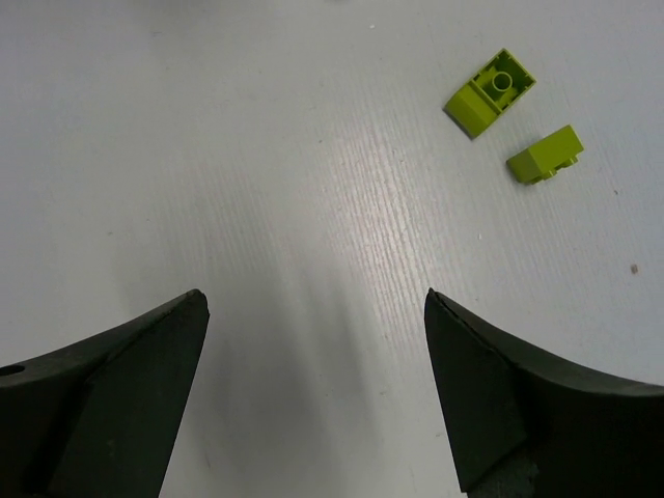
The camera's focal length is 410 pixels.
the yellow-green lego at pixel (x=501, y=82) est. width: 3.1 cm
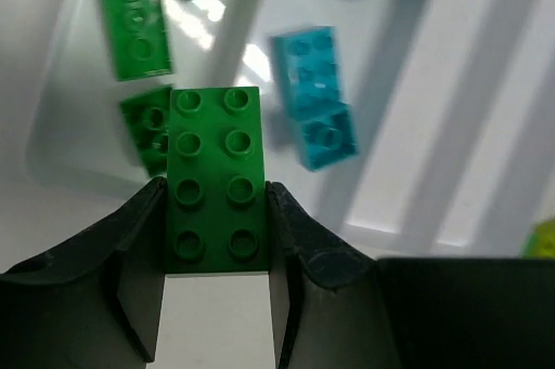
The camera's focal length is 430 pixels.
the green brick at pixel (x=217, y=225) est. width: 3.1 cm
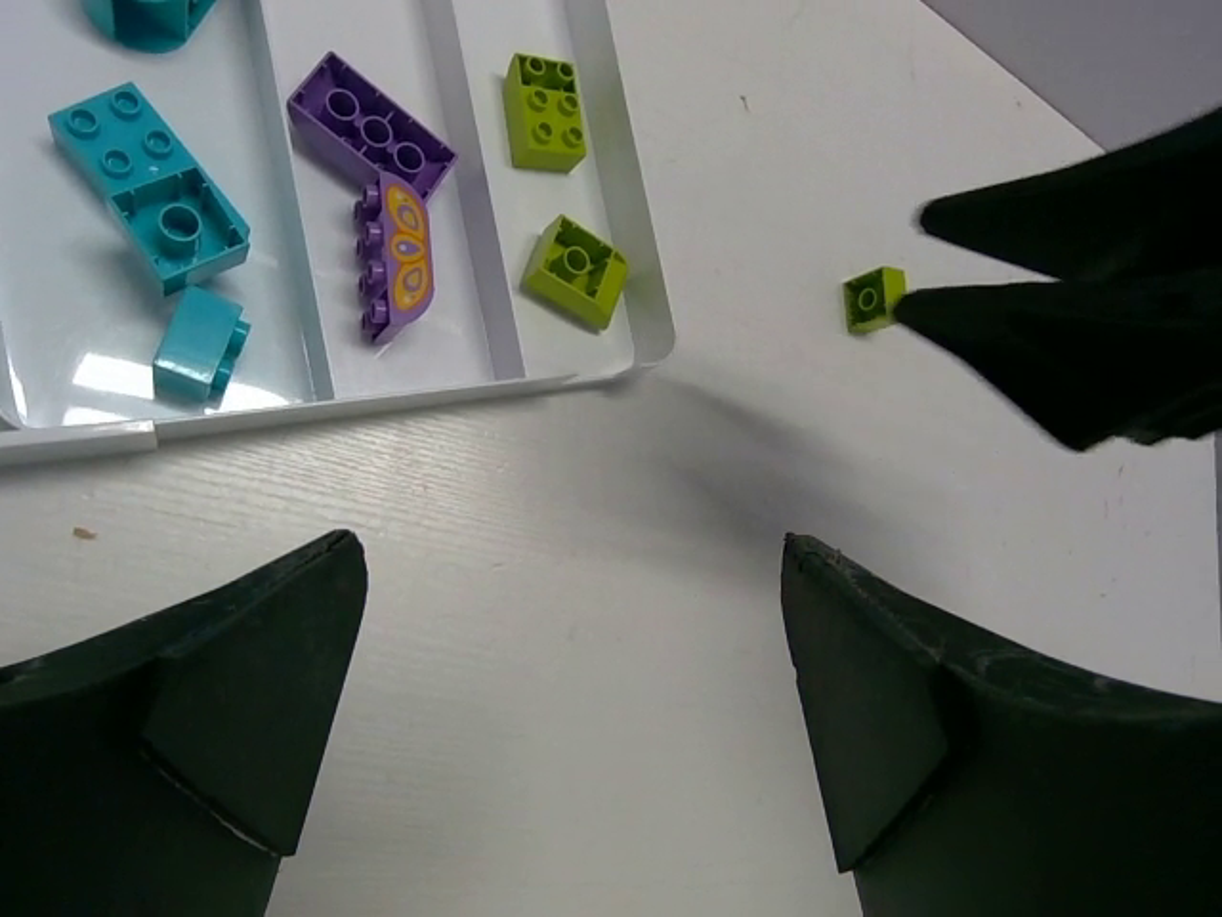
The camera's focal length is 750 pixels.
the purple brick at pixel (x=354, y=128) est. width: 3.7 cm
